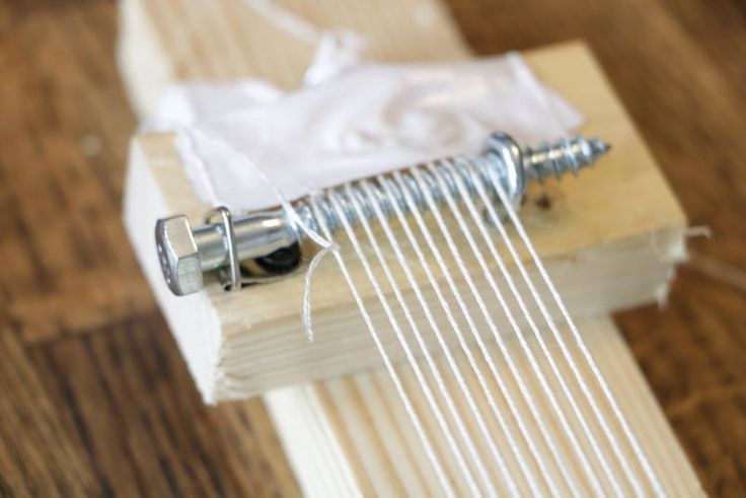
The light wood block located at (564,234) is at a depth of 35.5cm.
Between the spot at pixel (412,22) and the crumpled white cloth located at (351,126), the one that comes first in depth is the crumpled white cloth located at (351,126).
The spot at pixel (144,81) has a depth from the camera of 43.1cm.
